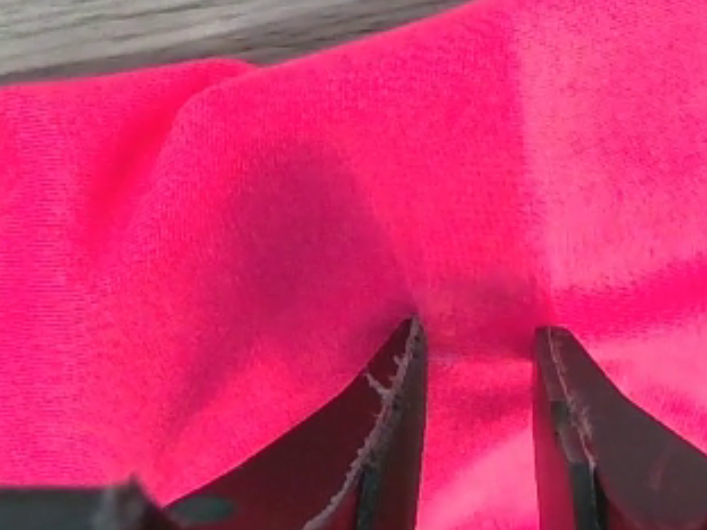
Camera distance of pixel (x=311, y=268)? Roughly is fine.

0.14 m

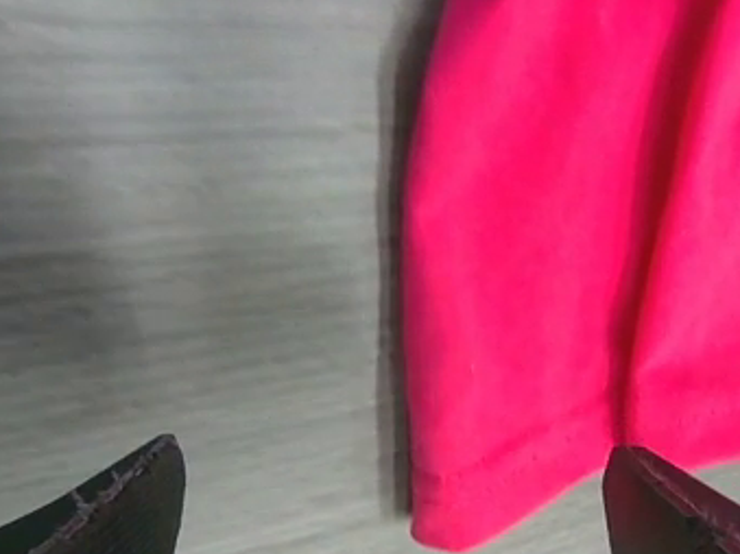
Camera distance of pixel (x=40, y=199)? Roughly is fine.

0.14 m

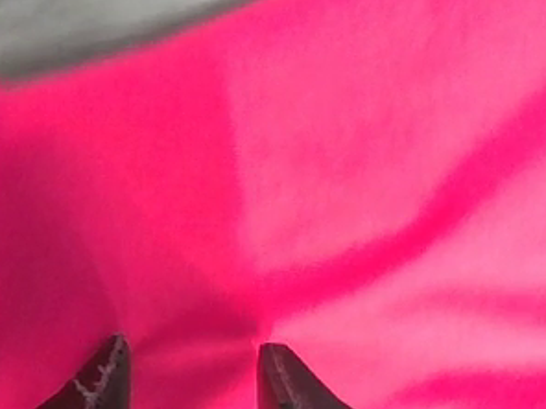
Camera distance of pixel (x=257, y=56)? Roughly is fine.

0.14 m

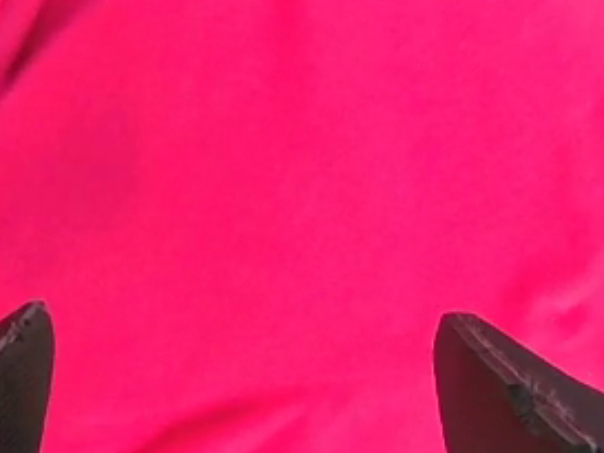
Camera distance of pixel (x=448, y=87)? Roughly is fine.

0.25 m

